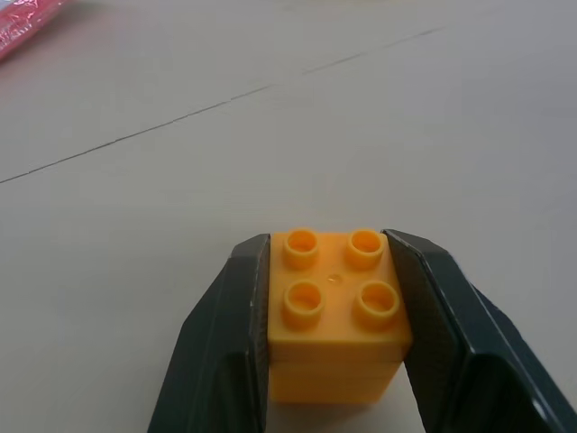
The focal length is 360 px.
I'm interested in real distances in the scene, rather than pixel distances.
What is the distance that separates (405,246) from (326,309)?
0.023 meters

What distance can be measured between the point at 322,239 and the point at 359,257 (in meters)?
0.012

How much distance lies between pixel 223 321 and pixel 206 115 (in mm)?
164

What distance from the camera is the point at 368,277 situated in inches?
3.31

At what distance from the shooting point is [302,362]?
7.8 centimetres

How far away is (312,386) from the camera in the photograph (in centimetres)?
8.7

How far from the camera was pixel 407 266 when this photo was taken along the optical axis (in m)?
0.079

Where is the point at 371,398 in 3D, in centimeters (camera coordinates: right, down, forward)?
(2.1, 4.5, 8.8)

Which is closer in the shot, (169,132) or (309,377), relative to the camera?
(309,377)

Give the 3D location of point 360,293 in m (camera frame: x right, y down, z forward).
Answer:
(0.015, 0.016, 0.076)

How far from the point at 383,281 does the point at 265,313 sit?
0.029 metres

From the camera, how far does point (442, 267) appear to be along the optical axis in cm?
7.1

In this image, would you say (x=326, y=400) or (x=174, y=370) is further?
(x=326, y=400)

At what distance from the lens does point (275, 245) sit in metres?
0.093

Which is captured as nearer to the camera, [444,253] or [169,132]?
[444,253]

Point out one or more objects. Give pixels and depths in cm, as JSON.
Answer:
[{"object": "orange-yellow cube", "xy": [334, 312], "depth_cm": 7.7}]

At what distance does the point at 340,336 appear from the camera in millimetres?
73

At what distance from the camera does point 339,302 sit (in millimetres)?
79
